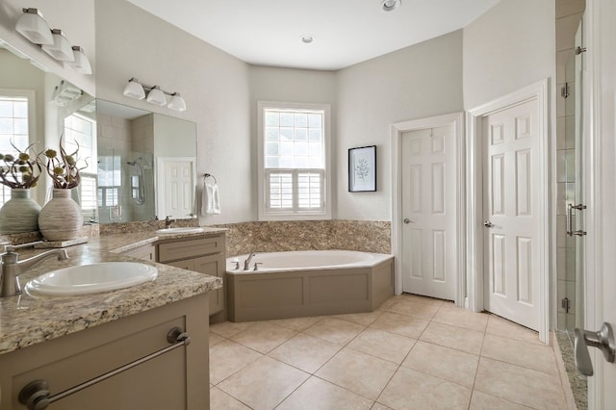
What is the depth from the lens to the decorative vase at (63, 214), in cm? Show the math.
Edges: (60, 188), (60, 241)
True size parallel to the image plane ≈ 31.4 cm
Size in the image = 241 - 188 = 53 px
Focal length ≈ 300 px
Depth = focal length · true size / size in the image = 300 · 31.4 / 53 = 177.7 cm
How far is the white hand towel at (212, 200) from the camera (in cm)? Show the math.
Edges: (211, 182), (211, 215)
True size parallel to the image plane ≈ 35.5 cm
Size in the image = 215 - 182 = 33 px
Depth = focal length · true size / size in the image = 300 · 35.5 / 33 = 322.7 cm
